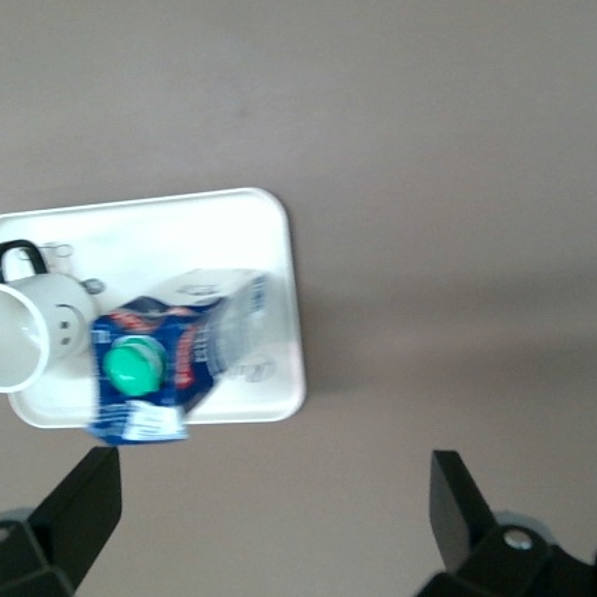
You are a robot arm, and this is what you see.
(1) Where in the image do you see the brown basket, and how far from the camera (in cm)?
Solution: This photo doesn't show any brown basket.
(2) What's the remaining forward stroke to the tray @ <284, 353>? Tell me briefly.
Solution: 32.9 cm ahead.
